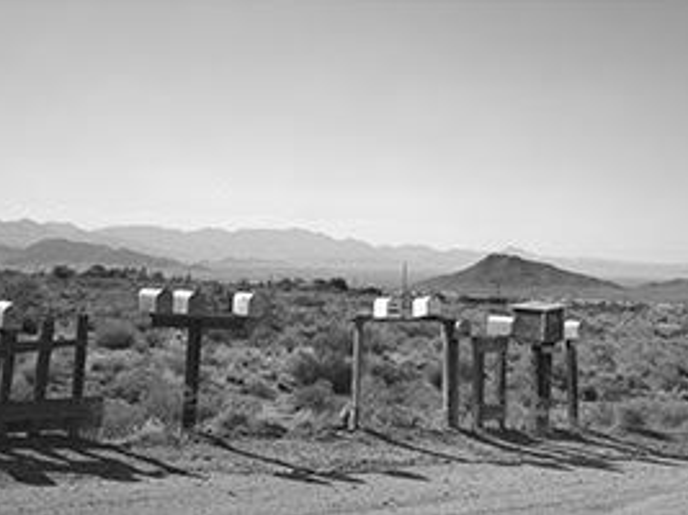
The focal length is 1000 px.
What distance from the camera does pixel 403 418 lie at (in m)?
11.5

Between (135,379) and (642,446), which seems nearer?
(642,446)

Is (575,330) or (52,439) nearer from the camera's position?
(52,439)

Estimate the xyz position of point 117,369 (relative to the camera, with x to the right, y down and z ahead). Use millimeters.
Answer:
(-3837, 1934, 18008)

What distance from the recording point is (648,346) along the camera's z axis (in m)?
27.0

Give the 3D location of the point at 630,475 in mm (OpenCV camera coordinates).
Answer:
(2541, 1947, 8642)

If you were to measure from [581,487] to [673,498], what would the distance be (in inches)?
30.0

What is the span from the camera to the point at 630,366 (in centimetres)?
2150

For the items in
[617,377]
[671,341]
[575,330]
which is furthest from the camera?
[671,341]

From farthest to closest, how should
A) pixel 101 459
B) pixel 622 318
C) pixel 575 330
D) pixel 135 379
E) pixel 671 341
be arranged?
pixel 622 318 > pixel 671 341 > pixel 135 379 > pixel 575 330 > pixel 101 459

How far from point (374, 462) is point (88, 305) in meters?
27.9

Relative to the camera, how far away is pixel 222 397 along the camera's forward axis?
14.6 metres

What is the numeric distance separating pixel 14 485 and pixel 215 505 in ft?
5.32

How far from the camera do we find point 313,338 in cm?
2423

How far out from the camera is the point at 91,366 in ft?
60.1

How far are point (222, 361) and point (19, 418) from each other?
32.0ft

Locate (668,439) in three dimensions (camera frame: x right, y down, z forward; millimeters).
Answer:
(3604, 2031, 10741)

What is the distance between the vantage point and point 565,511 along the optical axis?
7.25 m

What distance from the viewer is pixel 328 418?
1203cm

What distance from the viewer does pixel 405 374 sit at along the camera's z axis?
60.6ft

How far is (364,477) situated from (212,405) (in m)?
4.77

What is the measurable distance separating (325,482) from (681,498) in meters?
2.88

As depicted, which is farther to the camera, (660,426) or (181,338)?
(181,338)
